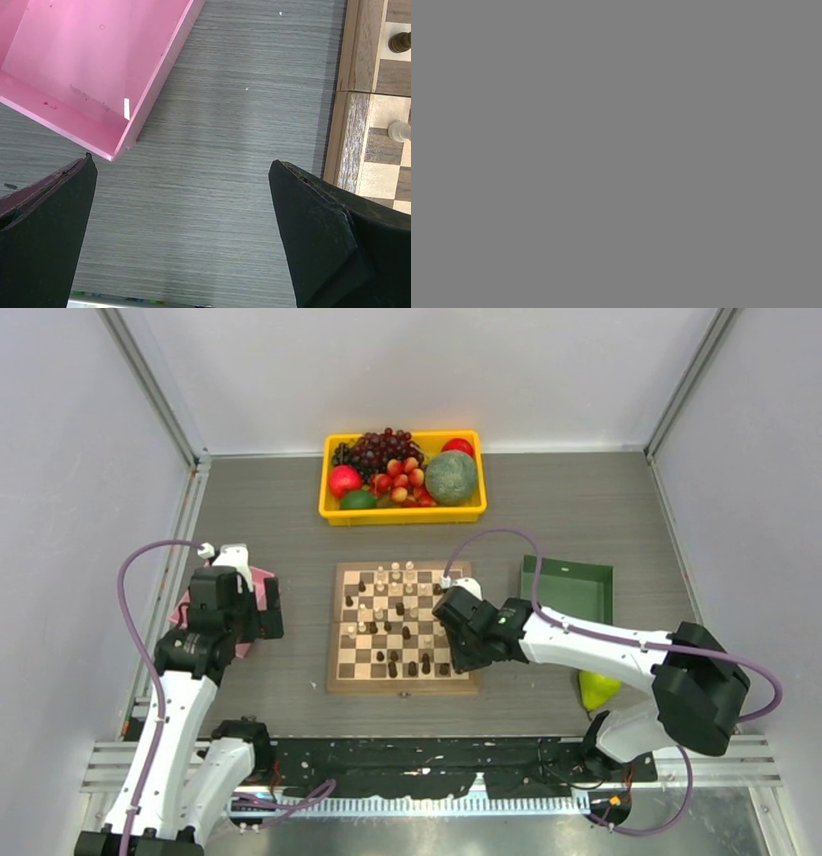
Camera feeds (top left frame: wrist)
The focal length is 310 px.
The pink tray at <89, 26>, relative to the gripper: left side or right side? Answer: left
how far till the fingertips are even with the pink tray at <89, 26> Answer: 16.9 cm
